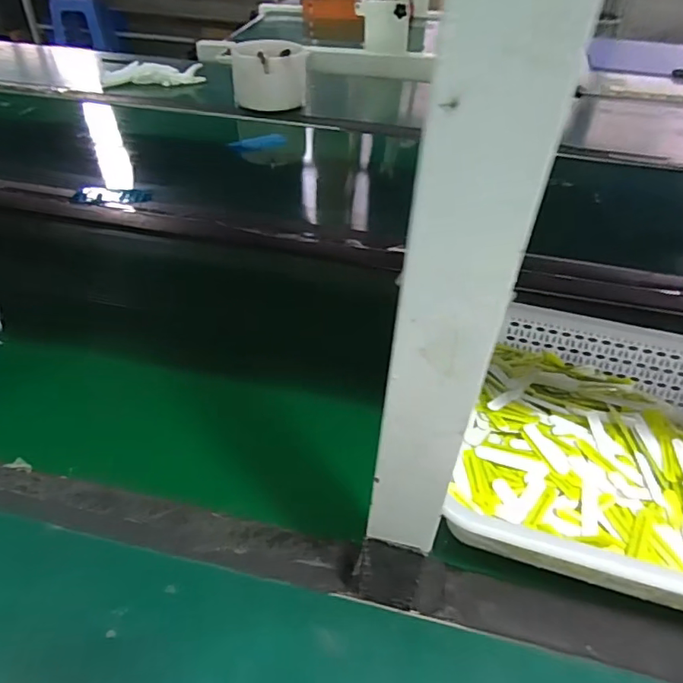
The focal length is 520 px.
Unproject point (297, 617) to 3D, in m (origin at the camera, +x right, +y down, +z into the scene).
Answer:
(-0.033, 0.202, 0.383)

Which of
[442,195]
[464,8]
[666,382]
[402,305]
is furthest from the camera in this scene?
[666,382]

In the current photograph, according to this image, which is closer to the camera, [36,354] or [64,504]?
[64,504]

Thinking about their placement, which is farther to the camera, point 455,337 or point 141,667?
point 141,667

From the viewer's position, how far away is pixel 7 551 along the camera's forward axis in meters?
0.415

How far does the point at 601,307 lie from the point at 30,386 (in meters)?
0.773

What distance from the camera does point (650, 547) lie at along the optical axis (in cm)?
36.9

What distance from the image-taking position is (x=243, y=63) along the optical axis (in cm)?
112.0

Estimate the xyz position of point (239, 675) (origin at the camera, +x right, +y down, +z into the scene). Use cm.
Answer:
(-6.9, 22.6, 35.5)

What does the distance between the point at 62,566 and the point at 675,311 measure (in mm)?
767

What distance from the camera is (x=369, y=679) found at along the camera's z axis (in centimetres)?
35.4

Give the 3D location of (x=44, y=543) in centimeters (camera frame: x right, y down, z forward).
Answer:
(-23.7, 16.1, 41.9)

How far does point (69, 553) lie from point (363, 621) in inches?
9.25

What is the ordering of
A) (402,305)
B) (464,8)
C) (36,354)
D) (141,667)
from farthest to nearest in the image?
(36,354) > (141,667) > (402,305) > (464,8)

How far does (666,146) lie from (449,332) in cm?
124.6

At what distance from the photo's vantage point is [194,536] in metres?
0.424

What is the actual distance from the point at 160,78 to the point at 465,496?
1315 mm

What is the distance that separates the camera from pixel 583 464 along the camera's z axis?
0.411 metres

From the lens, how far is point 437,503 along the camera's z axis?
29.0 centimetres

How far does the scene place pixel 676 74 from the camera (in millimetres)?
1494

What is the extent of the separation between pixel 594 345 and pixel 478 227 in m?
0.408

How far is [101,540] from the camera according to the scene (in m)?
0.420

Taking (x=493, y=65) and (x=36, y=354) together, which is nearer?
(x=493, y=65)
